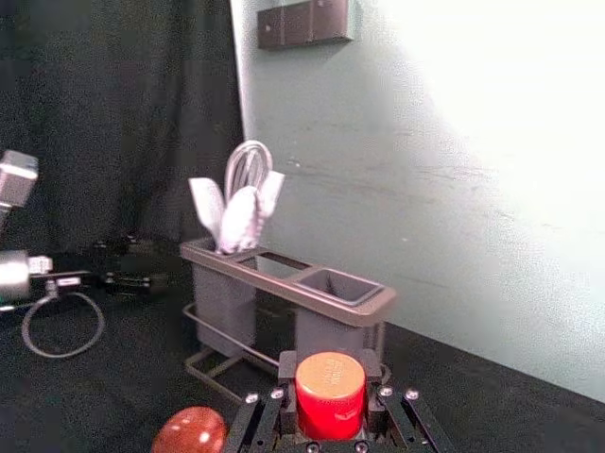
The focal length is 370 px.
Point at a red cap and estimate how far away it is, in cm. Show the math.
Location: (330, 394)
Edge pixels: (296, 395), (365, 395)
Apparent size = 365 − 296 = 69 px
Real size ≈ 2.4 cm
Distance from the camera = focal length × real size / apparent size = 370 × 2.4 / 69 = 12.9 cm
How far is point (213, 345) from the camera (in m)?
0.426
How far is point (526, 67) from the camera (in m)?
0.631
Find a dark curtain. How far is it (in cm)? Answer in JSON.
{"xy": [113, 113], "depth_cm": 82.8}
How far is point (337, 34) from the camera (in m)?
0.782
